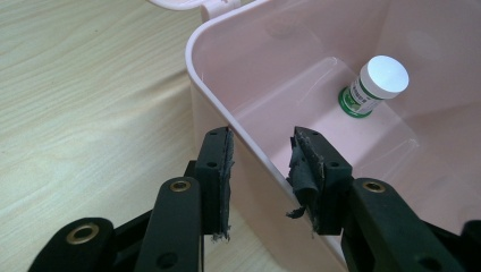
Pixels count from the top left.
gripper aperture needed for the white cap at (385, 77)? Approximately 4 cm
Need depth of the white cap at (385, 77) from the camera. Approximately 22 cm
